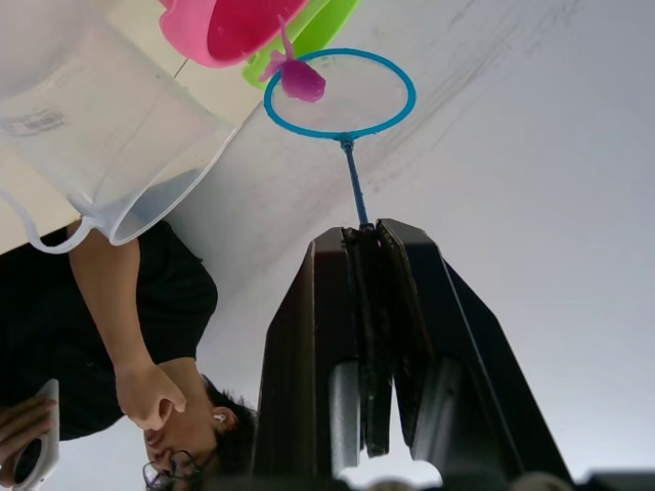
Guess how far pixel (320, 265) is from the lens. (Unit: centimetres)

7.2cm.

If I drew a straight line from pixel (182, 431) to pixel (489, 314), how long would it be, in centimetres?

83.6cm.

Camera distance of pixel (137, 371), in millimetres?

671mm.

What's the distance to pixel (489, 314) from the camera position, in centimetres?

6.6cm.

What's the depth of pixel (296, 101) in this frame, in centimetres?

19.1cm.

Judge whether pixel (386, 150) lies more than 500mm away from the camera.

Yes.

